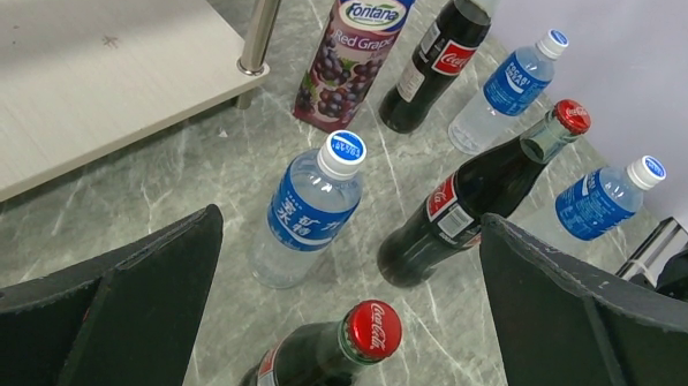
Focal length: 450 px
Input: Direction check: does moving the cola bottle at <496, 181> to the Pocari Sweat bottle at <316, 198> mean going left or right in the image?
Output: left
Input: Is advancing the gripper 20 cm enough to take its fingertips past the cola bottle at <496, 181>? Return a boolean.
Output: True
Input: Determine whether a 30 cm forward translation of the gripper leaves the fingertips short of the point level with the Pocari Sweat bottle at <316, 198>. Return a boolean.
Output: False
